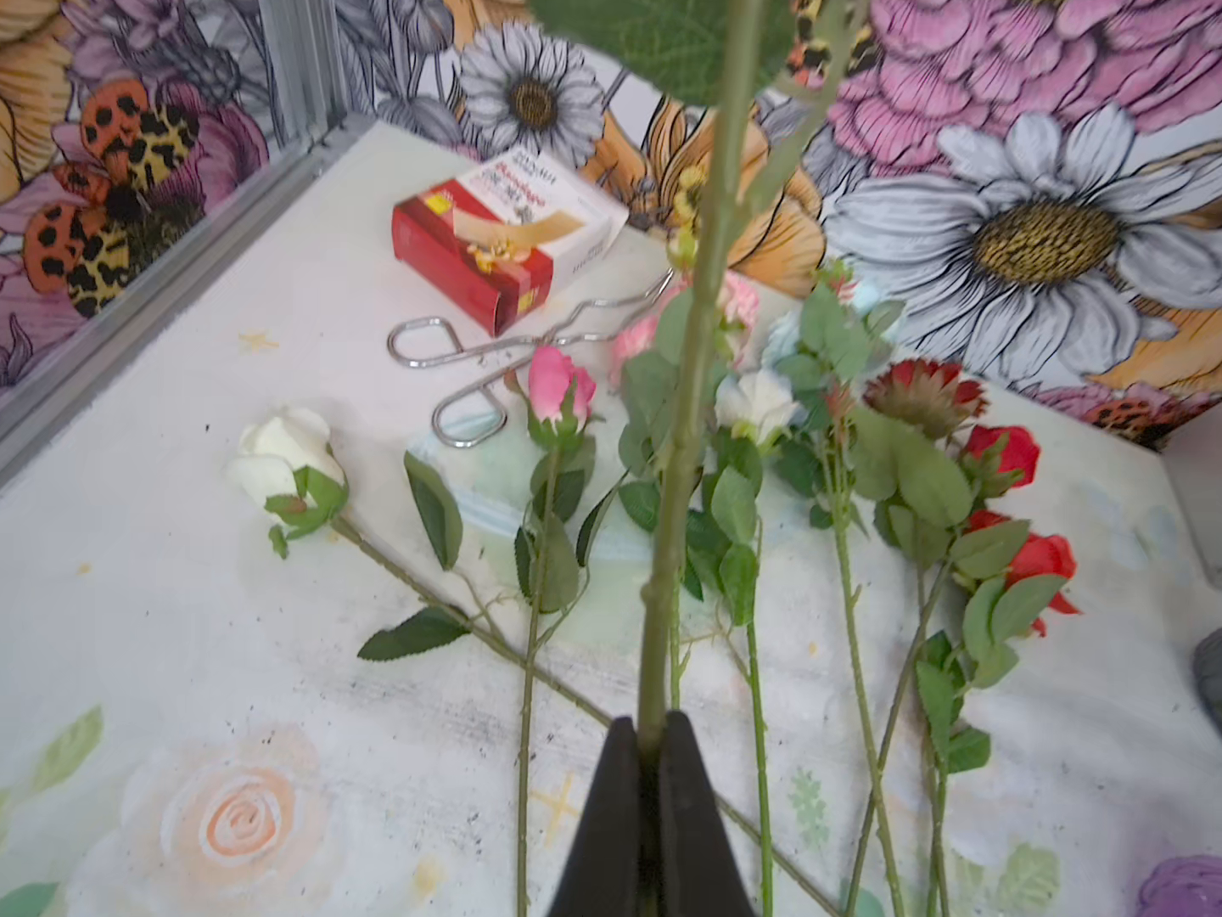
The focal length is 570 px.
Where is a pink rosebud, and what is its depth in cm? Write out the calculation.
Position in the image: (557, 378)
Edges: (529, 380), (594, 393)
Apparent size = √((594 - 529)² + (393 - 380)²) = 66 px
Real size ≈ 4.3 cm
Distance from the camera = focal length · real size / apparent size = 570 · 4.3 / 66 = 37.1 cm
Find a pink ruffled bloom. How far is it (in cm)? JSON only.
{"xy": [1060, 25], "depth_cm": 37.7}
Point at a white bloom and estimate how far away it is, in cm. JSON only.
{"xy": [1026, 255], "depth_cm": 49.8}
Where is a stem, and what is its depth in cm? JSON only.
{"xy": [839, 431], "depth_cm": 43.8}
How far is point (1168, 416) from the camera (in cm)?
59.2
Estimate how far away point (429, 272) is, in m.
0.412
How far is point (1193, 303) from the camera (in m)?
0.497
